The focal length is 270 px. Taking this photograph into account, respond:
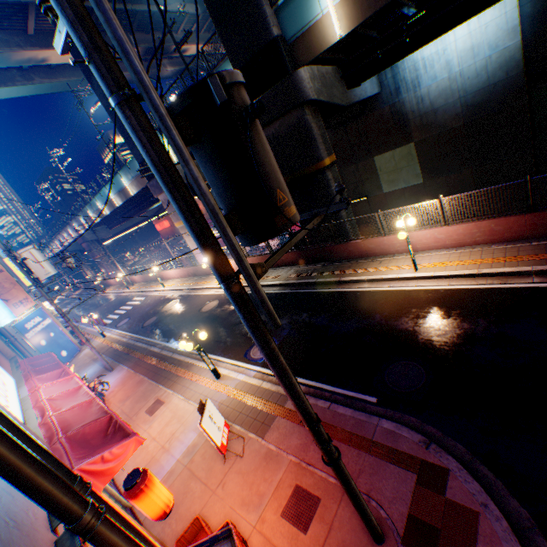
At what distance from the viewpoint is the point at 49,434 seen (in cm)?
519

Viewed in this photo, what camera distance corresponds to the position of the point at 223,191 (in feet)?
9.51

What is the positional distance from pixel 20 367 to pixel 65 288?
77984mm

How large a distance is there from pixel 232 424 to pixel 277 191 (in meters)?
7.95

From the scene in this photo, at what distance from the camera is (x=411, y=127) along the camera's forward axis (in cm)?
1927

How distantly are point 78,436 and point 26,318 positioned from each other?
19.3 m

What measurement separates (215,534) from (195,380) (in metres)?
6.58

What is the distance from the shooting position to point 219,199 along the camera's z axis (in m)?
3.04

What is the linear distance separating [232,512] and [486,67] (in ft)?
77.5

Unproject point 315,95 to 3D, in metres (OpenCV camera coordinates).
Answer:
(2.05, -8.63, 13.24)

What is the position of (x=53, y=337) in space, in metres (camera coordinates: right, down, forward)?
(-16.09, 4.66, 20.00)

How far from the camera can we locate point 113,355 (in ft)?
59.0

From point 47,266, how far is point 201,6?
32973 mm

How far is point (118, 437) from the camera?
481cm

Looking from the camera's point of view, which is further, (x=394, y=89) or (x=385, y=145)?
(x=385, y=145)

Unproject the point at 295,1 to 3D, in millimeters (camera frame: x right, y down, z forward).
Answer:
(934, -11664, 11719)

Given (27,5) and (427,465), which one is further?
(27,5)

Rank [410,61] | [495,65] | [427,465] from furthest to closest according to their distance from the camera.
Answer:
[410,61], [495,65], [427,465]

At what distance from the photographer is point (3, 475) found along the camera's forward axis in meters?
2.07

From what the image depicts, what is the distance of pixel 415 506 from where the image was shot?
194 inches

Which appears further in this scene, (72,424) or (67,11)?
(72,424)

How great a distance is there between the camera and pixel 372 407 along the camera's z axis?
282 inches

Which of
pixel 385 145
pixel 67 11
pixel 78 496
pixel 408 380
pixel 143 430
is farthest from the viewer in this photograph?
pixel 385 145
